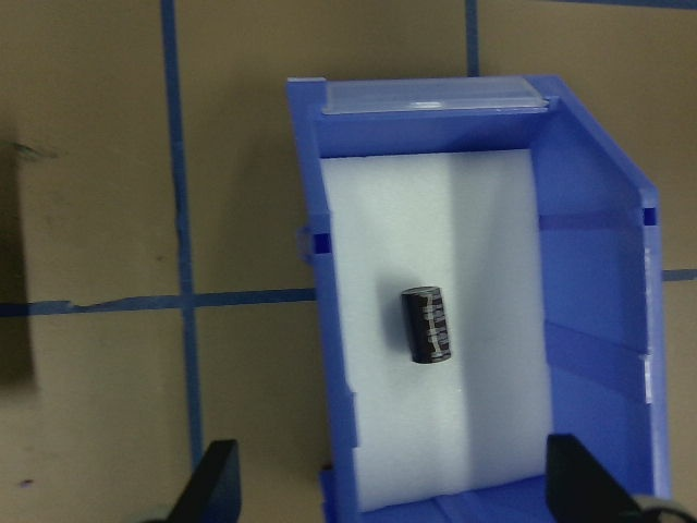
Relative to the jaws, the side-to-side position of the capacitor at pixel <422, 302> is 4.0 cm right.
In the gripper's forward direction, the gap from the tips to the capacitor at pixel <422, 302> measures 21.5 cm.
